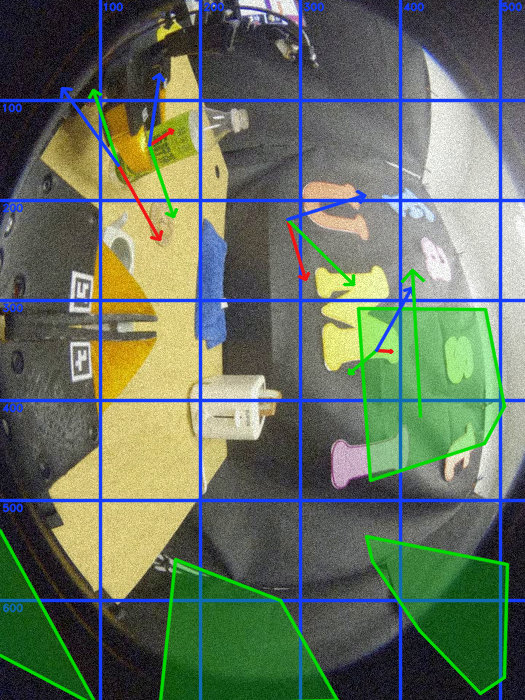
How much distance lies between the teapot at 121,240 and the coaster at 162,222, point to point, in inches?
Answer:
8.7 inches
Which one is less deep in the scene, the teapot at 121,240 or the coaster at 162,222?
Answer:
the teapot
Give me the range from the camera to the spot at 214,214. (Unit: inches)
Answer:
28.1 inches
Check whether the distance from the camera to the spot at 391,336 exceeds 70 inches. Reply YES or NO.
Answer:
NO
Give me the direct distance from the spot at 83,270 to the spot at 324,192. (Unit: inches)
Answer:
49.1 inches
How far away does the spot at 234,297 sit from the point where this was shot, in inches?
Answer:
33.2 inches
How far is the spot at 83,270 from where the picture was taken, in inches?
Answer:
2.3 inches
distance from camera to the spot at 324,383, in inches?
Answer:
29.2 inches
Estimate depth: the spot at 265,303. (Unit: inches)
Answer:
32.4 inches
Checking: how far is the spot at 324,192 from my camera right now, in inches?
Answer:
37.9 inches
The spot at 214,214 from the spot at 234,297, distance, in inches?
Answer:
12.3 inches
